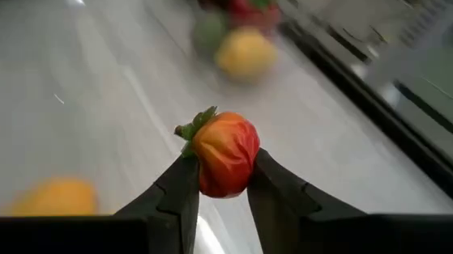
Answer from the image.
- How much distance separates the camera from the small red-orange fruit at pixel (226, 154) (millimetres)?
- 91 millimetres
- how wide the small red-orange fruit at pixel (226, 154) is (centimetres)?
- 2.2 centimetres
